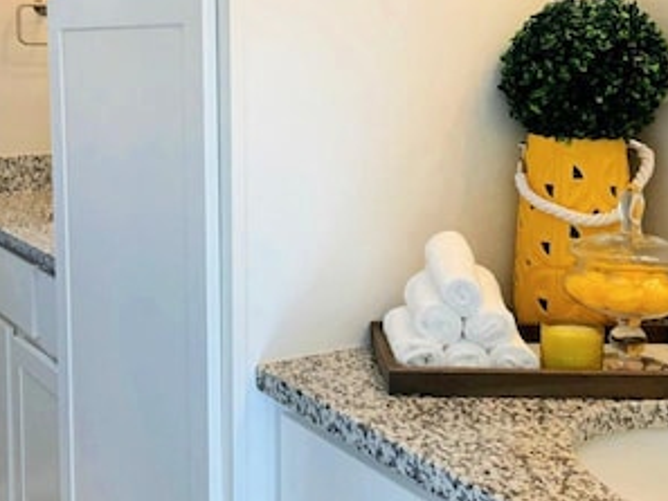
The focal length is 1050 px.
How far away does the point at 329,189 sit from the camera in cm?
137

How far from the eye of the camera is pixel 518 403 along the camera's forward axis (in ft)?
4.05

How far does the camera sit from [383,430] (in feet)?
3.77

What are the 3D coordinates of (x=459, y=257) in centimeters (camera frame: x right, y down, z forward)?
(16, 1, 135)

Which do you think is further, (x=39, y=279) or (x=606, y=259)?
(x=39, y=279)

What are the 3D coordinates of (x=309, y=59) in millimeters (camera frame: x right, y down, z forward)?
(-31, -242, 1315)

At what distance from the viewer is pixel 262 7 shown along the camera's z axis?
1259mm

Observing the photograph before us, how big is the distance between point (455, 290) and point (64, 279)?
2.45 ft

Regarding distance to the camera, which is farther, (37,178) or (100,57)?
(37,178)

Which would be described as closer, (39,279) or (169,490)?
(169,490)

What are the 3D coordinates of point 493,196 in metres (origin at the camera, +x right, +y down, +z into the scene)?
(0.23, -0.08, 1.55)

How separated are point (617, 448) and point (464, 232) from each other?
1.37 feet

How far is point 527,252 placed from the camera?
1.49 m

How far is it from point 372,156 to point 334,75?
13 centimetres

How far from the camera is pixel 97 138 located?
62.1 inches

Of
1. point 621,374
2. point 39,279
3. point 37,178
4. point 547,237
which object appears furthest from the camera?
point 37,178

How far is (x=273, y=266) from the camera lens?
1.35m

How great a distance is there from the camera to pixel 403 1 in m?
1.38

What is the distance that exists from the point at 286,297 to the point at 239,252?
0.10m

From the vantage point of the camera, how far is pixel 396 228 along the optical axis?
145 centimetres

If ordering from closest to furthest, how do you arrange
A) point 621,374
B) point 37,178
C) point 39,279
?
point 621,374, point 39,279, point 37,178

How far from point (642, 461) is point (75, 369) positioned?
3.08 feet

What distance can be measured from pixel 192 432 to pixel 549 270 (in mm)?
532
